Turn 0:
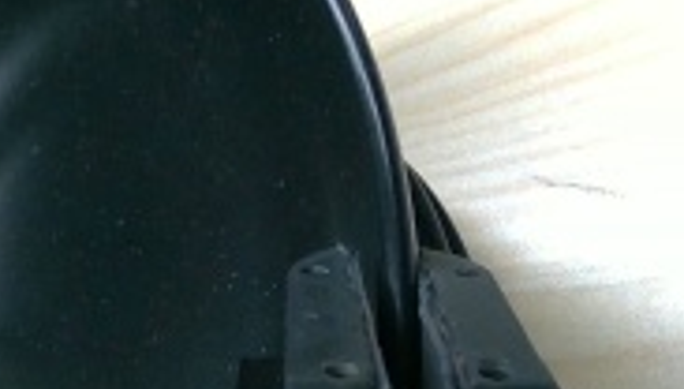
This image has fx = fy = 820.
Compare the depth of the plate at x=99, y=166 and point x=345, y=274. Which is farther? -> the plate at x=99, y=166
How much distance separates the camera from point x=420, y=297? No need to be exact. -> around 10 cm
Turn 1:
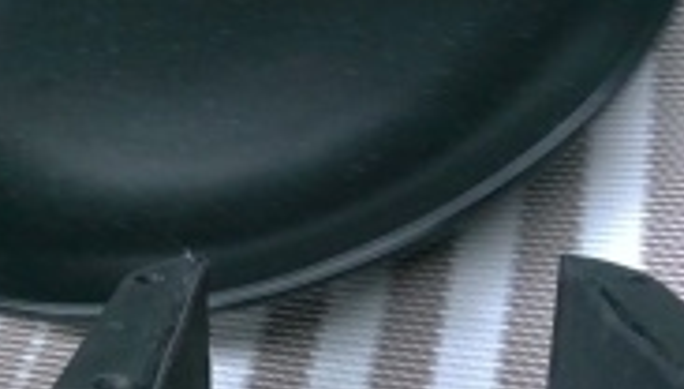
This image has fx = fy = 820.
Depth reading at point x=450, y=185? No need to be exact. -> around 15 cm
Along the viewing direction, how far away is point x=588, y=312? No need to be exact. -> around 9 cm
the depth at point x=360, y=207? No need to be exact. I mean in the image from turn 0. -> around 13 cm
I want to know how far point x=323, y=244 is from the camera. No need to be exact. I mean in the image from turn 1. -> around 14 cm
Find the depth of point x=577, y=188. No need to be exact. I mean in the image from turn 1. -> around 16 cm
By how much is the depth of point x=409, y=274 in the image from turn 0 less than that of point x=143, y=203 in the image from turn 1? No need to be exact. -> 7 cm
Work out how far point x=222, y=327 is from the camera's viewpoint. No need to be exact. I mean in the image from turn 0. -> around 17 cm
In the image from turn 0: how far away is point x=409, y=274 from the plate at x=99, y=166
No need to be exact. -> around 13 cm
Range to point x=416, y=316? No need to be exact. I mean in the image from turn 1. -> around 15 cm
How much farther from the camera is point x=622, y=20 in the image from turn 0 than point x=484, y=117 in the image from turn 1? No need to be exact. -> 4 cm
